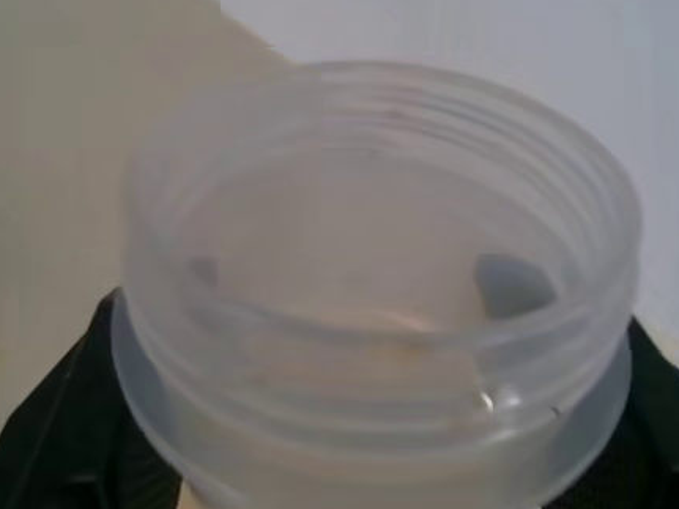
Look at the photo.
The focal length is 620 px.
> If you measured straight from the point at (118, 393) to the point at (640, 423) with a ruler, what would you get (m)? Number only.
0.054
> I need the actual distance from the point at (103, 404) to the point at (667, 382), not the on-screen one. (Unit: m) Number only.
0.060
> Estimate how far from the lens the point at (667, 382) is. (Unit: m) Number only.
0.069
